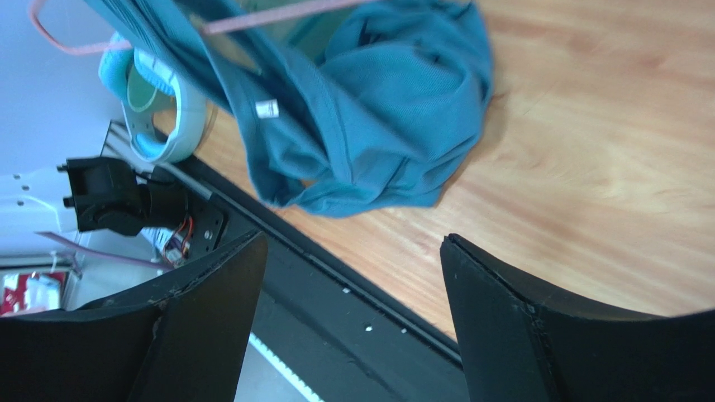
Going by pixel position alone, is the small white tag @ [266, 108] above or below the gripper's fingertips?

above

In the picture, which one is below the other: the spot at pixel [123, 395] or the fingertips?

the spot at pixel [123, 395]

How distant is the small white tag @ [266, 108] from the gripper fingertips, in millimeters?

172 millimeters

